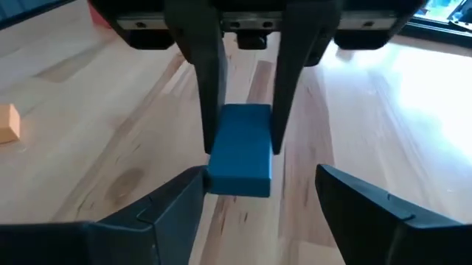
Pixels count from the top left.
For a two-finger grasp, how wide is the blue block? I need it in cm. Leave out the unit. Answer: 2.8
